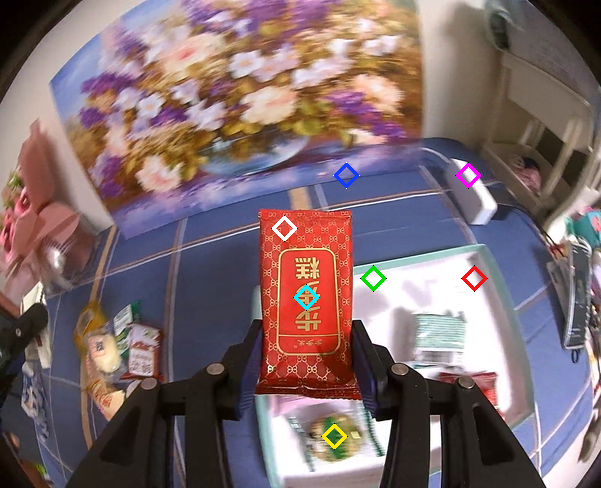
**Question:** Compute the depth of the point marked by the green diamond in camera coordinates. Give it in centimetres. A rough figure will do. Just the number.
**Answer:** 26

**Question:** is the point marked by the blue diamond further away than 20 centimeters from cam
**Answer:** Yep

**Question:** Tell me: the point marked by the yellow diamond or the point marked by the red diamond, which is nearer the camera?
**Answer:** point marked by the yellow diamond

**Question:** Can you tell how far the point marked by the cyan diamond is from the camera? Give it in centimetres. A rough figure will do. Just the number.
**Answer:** 12

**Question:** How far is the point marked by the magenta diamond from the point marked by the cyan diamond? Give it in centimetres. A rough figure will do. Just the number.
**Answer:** 34

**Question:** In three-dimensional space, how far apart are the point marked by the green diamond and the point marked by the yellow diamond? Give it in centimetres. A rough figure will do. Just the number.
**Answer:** 18

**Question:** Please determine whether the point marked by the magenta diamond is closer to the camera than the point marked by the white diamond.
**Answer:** Nope

